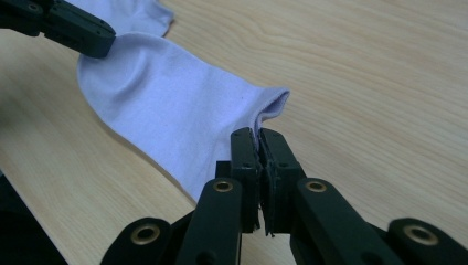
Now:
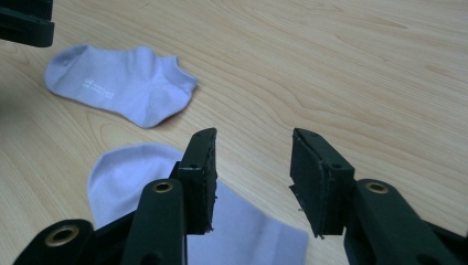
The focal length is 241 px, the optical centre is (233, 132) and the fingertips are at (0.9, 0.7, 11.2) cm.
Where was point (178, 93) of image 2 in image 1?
[157, 25]
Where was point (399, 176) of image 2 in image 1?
[337, 83]
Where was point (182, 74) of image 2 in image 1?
[160, 8]
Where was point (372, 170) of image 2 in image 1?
[315, 80]
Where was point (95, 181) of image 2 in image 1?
[85, 75]
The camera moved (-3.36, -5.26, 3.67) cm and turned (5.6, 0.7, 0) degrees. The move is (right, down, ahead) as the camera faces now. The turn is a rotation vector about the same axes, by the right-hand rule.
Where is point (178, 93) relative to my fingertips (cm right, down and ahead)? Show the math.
In image 1: (157, 25)
Lens distortion: small
Without the rotation = (157, 25) rotated by (-5.6, -0.7, 0) degrees = (157, 52)
Disparity in y = 52 − 93 = -41 px
Pixels from centre = 52 − 132 = -80 px
Depth = (focal length × move down − pixels from centre × move ahead) ÷ disparity = (241 × (-5.26) − (-80) × 3.67) ÷ (-41) = (-1267.66 − (-293.6)) ÷ (-41) = -974.06 ÷ (-41) = 23.8 cm
Right of the camera = (x − centre x) × depth ÷ focal length = (178 − 233) × 23.8 ÷ 241 = -5.4 cm
Down from the camera = (y − centre y) × depth ÷ focal length = (93 − 132) × 23.8 ÷ 241 = -3.9 cm
Offset = (right, down, depth) − fingertips = (-5.4, -3.9, 23.8) − (0.9, 0.7, 11.2) = (-6.3, -4.6, 12.6) cm
Would the fingertips close on that exact spot? no
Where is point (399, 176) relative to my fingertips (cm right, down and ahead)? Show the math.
In image 1: (337, 83)
Lens distortion: small
Without the rotation = (337, 83) rotated by (-5.6, -0.7, 0) degrees = (332, 107)
Disparity in y = 107 − 176 = -69 px
Pixels from centre = 107 − 132 = -25 px
Depth = (focal length × move down − pixels from centre × move ahead) ÷ disparity = (241 × (-5.26) − (-25) × 3.67) ÷ (-69) = (-1267.66 − (-91.75)) ÷ (-69) = -1175.91 ÷ (-69) = 17.0 cm
Right of the camera = (x − centre x) × depth ÷ focal length = (399 − 233) × 17.0 ÷ 241 = 11.7 cm
Down from the camera = (y − centre y) × depth ÷ focal length = (176 − 132) × 17.0 ÷ 241 = 3.1 cm
Offset = (right, down, depth) − fingertips = (11.7, 3.1, 17.0) − (0.9, 0.7, 11.2) = (10.8, 2.4, 5.8) cm
Would the fingertips close on that exact spot? no
